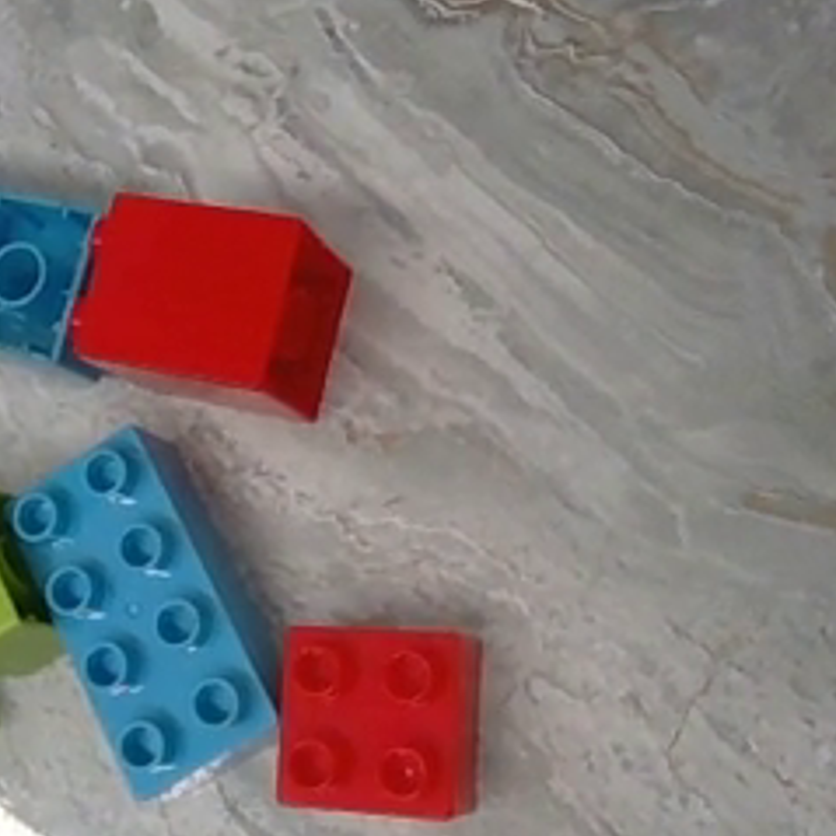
- width (the blue brick @ <173, 645>): 3.5 cm.
- true width of the red lego @ <211, 302>: 3.4 cm.
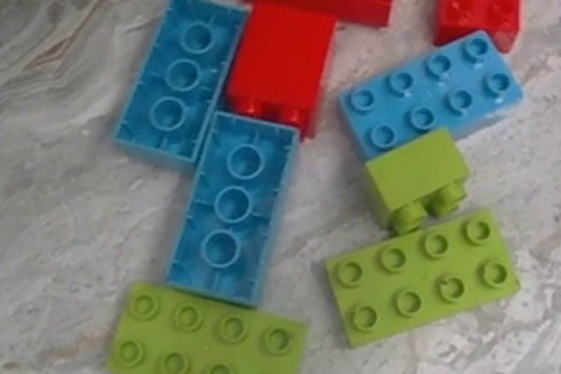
- width (the six-stud blue brick @ <243, 172>): 3.1 cm.
- true width of the small lime brick @ <415, 182>: 3.5 cm.
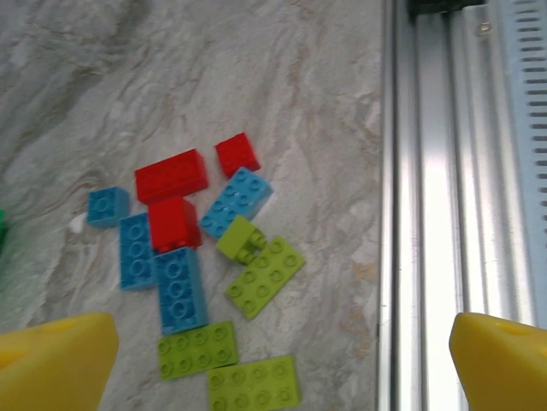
- width (the lime brick @ <203, 348>): 3.1 cm.
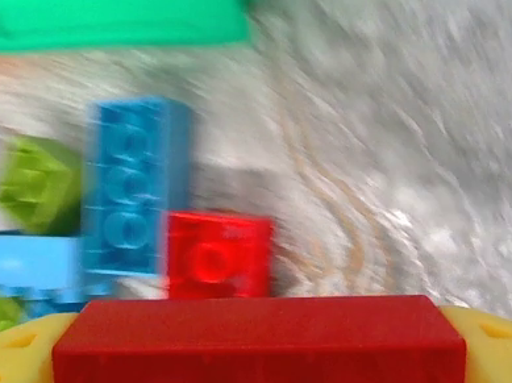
- width (the blue lego @ <138, 150>): 3.8 cm.
